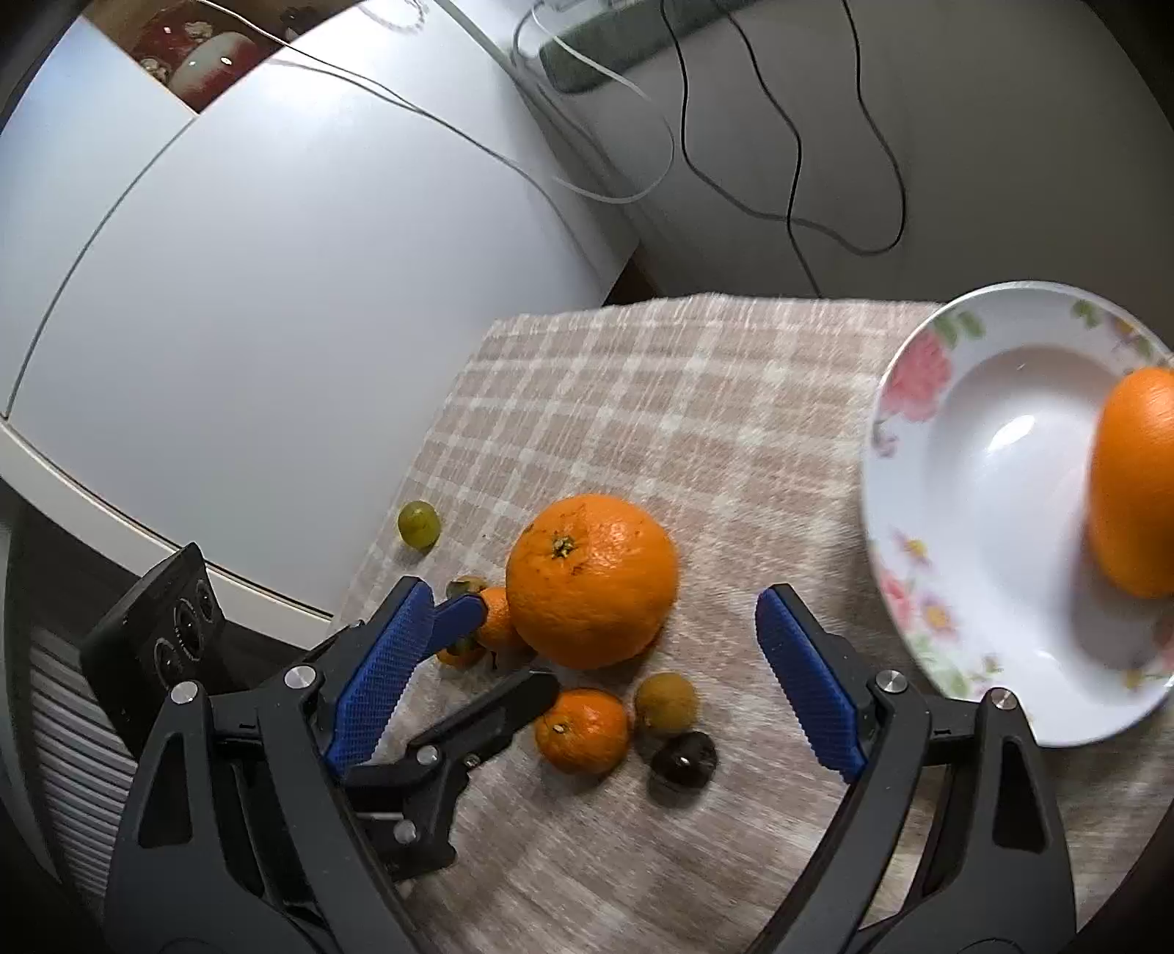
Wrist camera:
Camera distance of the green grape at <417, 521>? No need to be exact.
It's about 31 centimeters away.
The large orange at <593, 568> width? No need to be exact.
It measures about 7 centimeters.
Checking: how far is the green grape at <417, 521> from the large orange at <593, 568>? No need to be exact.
roughly 19 centimeters
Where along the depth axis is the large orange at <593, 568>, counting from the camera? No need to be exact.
It's 16 centimeters away.
